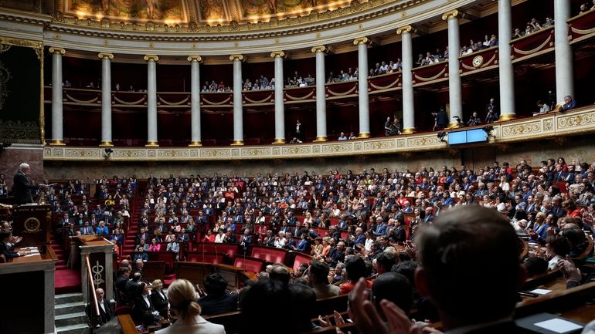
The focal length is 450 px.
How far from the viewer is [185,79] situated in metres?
31.3

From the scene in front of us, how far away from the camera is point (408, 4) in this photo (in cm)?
2277

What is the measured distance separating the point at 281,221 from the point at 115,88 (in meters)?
18.6

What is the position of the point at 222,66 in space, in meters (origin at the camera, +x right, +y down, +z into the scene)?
(-5.18, -6.91, 31.12)

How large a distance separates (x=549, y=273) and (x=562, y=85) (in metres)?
14.2

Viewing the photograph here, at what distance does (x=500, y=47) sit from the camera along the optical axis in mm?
19172

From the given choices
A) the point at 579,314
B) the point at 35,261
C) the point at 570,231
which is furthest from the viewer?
the point at 35,261

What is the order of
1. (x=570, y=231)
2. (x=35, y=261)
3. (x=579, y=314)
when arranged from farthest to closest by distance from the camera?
(x=35, y=261) → (x=570, y=231) → (x=579, y=314)

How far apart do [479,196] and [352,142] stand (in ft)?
37.8

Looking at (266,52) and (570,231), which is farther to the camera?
(266,52)

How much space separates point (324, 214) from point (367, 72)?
39.4ft

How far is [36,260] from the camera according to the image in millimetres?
7402

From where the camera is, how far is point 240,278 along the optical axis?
13.3 meters

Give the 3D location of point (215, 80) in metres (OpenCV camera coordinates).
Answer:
(-5.67, -5.96, 31.14)

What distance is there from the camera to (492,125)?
18.3 metres

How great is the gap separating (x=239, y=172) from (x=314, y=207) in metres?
10.5

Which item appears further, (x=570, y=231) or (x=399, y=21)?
(x=399, y=21)

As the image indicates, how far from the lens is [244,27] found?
2794 cm

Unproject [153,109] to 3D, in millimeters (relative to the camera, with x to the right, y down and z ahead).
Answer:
(-9011, -3575, 28281)

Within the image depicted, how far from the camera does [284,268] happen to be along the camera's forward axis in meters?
4.67

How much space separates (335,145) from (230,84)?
33.2ft

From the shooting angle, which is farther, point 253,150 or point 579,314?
point 253,150

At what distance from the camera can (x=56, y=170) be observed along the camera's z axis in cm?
2569
